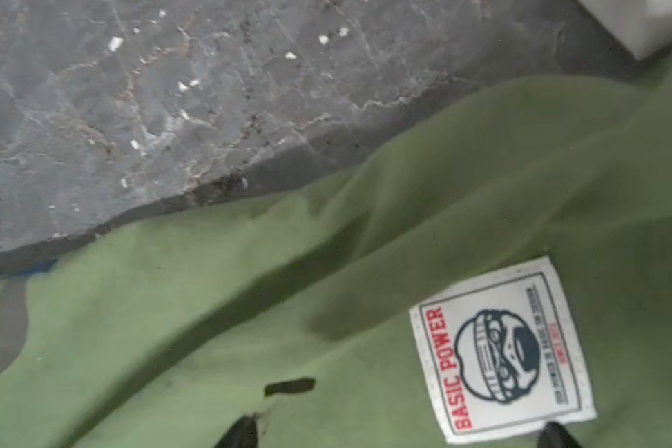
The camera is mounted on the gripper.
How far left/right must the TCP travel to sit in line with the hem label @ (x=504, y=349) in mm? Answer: 29 mm to the right
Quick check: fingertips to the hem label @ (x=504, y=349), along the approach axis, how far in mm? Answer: 30 mm
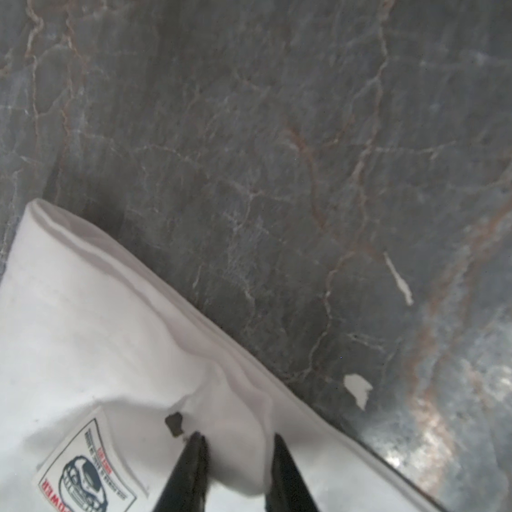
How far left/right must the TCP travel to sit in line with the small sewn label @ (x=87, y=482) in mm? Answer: 58 mm to the left
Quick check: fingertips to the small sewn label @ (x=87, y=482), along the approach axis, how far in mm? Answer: 12 mm
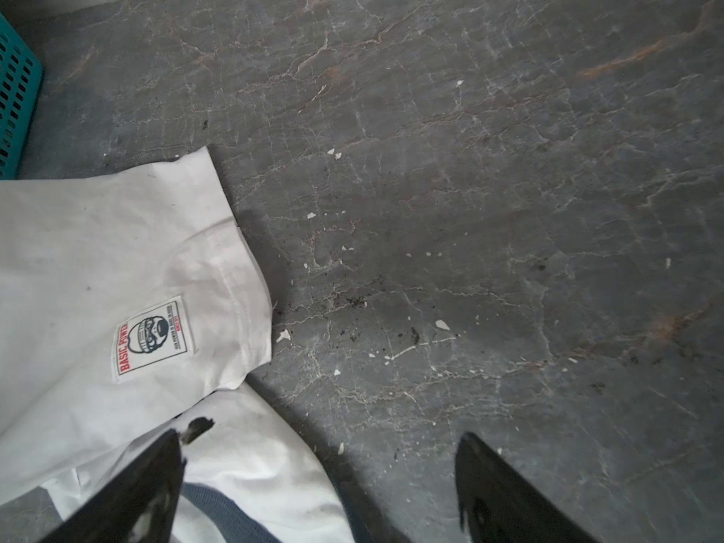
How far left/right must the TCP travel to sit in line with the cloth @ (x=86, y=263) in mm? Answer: 173 mm to the left
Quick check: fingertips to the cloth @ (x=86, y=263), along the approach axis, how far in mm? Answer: 147 mm
